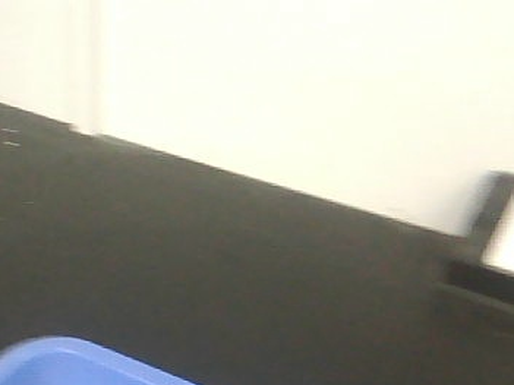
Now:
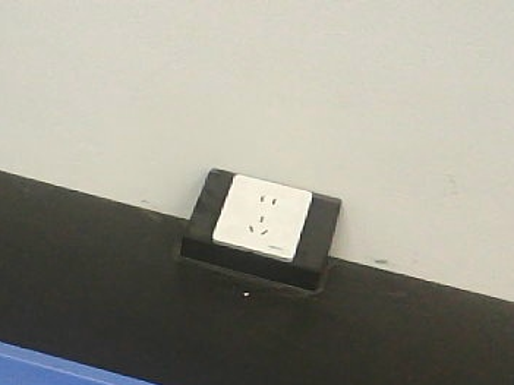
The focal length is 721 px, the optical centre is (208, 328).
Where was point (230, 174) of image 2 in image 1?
[513, 179]
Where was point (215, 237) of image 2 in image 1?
[494, 262]
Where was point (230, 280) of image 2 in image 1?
[508, 318]
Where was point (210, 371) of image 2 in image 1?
out of view
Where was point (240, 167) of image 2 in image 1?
out of view
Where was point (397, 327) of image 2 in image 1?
out of view
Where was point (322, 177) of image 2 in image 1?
out of view
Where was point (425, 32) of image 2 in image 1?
out of view
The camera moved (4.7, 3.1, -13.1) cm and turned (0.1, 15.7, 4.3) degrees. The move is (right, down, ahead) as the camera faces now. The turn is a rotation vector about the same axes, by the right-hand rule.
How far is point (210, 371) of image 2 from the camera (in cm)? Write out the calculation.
In image 1: out of view, so can't triangulate
Depth by eye ≈ 59.8 cm
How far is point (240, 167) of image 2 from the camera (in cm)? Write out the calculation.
In image 1: out of view, so can't triangulate
Depth by eye ≈ 79.0 cm
